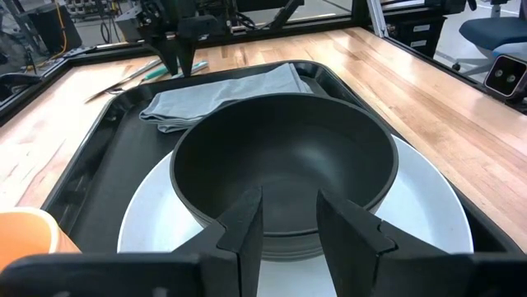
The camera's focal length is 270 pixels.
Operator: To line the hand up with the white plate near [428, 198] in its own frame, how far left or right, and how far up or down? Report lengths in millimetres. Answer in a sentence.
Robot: In gripper coordinates, pointing the fingers straight at the white plate near [428, 198] calls for a shift of 119 mm right and 52 mm down.
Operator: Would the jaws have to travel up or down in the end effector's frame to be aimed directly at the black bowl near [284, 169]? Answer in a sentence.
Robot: In the gripper's own frame, the vertical direction toward the black bowl near [284, 169] is down.
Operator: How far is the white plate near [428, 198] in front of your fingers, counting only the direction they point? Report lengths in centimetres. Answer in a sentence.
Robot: To be level with the white plate near [428, 198], the gripper must still advance 8.9 cm.
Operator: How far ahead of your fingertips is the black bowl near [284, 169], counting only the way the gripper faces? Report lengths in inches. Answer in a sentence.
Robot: Ignoring sideways offset, the black bowl near [284, 169] is ahead of the fingertips along the tool axis by 5.1 in.
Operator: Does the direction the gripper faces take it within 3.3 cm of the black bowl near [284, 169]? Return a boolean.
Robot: False
